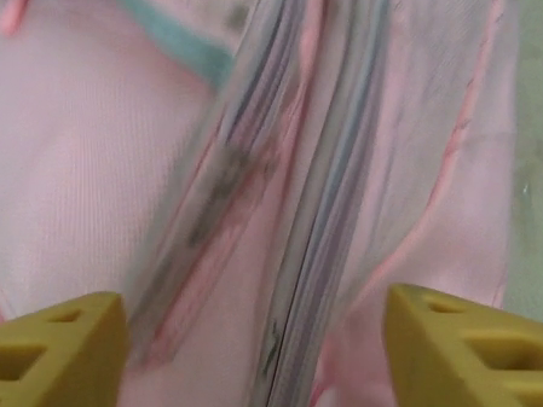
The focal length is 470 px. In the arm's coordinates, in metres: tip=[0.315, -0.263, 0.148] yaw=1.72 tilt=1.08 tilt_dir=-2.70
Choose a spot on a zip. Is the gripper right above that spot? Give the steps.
Zip: pixel (317, 277)
Going straight down, the gripper lands at: (274, 316)
Offset right in the image ≈ 0.010 m
Offset up in the image ≈ 0.008 m
Image right, in the arm's axes = (cos(yaw), sin(yaw)) = (cos(1.72), sin(1.72)) = (-0.149, 0.989)
Image up, in the arm's axes = (-sin(yaw), cos(yaw)) = (-0.989, -0.149)
Move = offset right × image right + offset up × image up = 0.010 × (-0.149, 0.989) + 0.008 × (-0.989, -0.149) = (-0.009, 0.009) m
Target = tip + move = (0.315, -0.263) + (-0.009, 0.009) = (0.306, -0.254) m
Length of the move = √((-0.009)² + 0.009²) = 0.013 m
Lined up (within 0.02 m)? 0.013 < 0.02, so yes
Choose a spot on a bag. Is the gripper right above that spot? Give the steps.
Bag: pixel (330, 147)
Going straight down, the gripper lands at: (274, 316)
Offset right in the image ≈ 0.018 m
Offset up in the image ≈ 0.034 m
Image right, in the arm's axes = (cos(yaw), sin(yaw)) = (cos(1.72), sin(1.72)) = (-0.149, 0.989)
Image up, in the arm's axes = (-sin(yaw), cos(yaw)) = (-0.989, -0.149)
Move = offset right × image right + offset up × image up = 0.018 × (-0.149, 0.989) + 0.034 × (-0.989, -0.149) = (-0.036, 0.013) m
Target = tip + move = (0.315, -0.263) + (-0.036, 0.013) = (0.279, -0.250) m
Length of the move = √((-0.036)² + 0.013²) = 0.038 m
Lined up (within 0.02 m)? 0.038 ≥ 0.02, so no
